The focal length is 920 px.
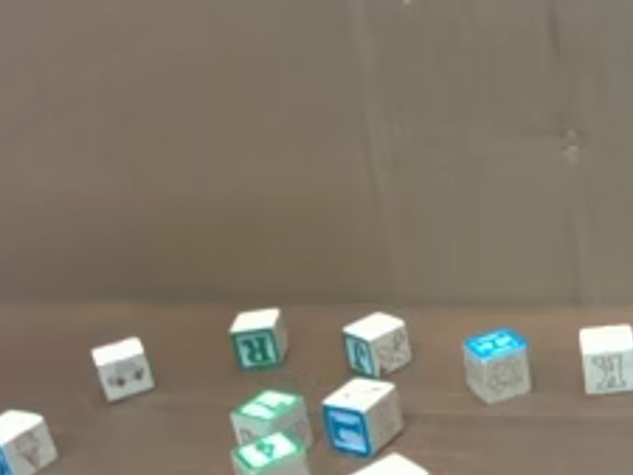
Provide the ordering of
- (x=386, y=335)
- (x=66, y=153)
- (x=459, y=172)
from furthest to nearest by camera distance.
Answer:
(x=66, y=153) > (x=459, y=172) > (x=386, y=335)

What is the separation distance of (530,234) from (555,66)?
0.386 ft

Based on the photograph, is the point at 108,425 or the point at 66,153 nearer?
the point at 108,425

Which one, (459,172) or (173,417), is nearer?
(173,417)

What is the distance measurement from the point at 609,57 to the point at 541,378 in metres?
0.204

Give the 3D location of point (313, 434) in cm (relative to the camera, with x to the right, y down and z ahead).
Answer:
(-0.1, 11.3, 52.9)

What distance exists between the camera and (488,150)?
0.620m

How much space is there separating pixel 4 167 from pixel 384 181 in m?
0.363

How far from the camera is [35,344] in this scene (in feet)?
2.480

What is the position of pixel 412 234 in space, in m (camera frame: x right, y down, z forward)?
(0.072, -0.002, 0.674)

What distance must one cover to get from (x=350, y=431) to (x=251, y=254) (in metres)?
0.289

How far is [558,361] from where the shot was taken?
546mm

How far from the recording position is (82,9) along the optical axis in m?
0.751

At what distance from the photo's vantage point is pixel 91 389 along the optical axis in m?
0.649

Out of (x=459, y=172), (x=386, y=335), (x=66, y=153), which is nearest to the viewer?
(x=386, y=335)

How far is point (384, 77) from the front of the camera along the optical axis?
641mm

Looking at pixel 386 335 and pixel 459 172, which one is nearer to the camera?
pixel 386 335

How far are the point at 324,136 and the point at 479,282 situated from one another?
153 mm

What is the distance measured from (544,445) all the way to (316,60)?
0.329m

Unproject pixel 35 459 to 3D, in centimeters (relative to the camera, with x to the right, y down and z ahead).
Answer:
(-15.9, 13.0, 55.8)

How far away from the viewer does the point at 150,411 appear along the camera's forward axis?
602mm

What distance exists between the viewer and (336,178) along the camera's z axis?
27.19 inches

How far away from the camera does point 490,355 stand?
1.674 ft
